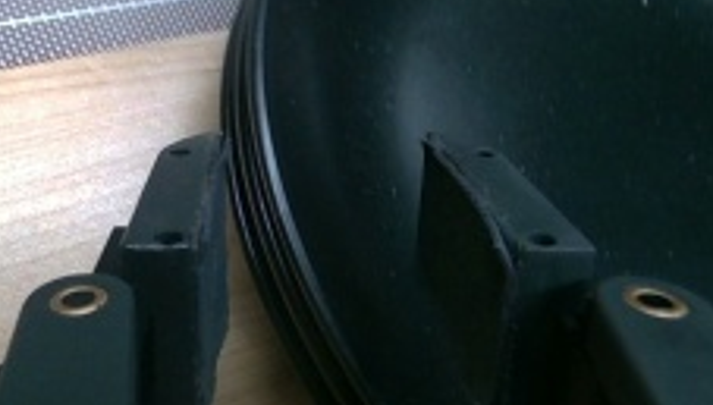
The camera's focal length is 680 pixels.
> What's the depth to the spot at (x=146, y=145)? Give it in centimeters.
15.5 centimeters
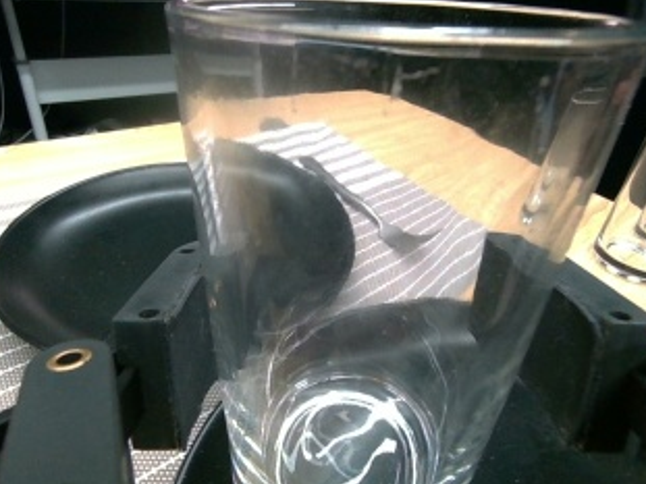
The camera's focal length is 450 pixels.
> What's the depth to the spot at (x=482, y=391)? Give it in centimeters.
7.6 centimeters
